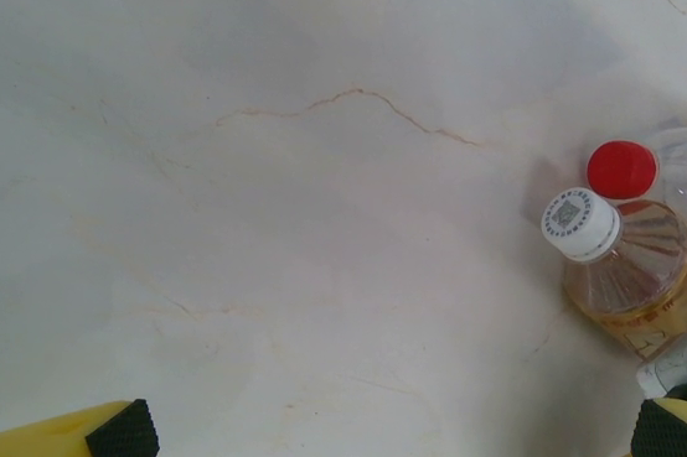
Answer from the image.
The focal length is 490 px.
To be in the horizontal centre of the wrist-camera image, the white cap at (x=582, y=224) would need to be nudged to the left.
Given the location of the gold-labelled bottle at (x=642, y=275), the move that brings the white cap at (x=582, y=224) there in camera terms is 3.2cm to the right, 2.3cm down and 1.0cm forward.
